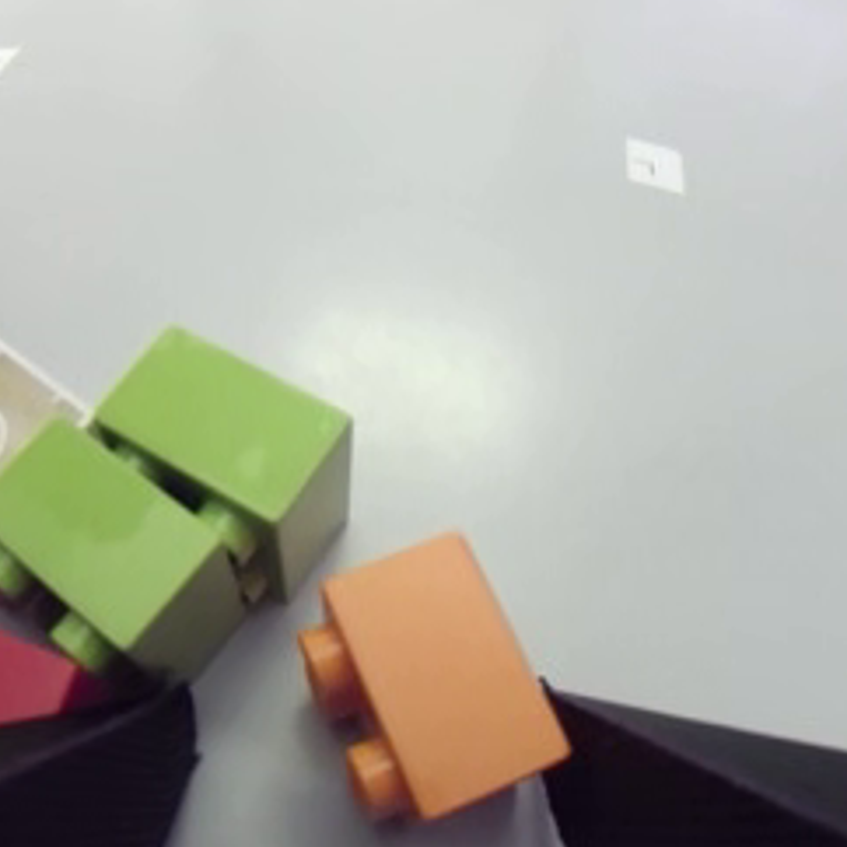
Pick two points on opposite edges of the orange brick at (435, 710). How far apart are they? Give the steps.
Real size ≈ 3.2 cm
Edges: (370, 564), (476, 801)
Size in pixels = √((476 - 370)² + (801 - 564)²) = 260 px
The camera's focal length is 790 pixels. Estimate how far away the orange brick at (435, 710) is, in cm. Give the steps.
Distance from the camera = focal length × real size / size in pixels = 790 × 3.2 / 260 = 9.7 cm
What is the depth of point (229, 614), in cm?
11.6
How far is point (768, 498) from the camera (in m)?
0.14
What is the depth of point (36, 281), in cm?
15.6
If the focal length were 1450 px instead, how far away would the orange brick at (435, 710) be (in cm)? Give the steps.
Distance from the camera = focal length × real size / size in pixels = 1450 × 3.2 / 260 = 17.8 cm
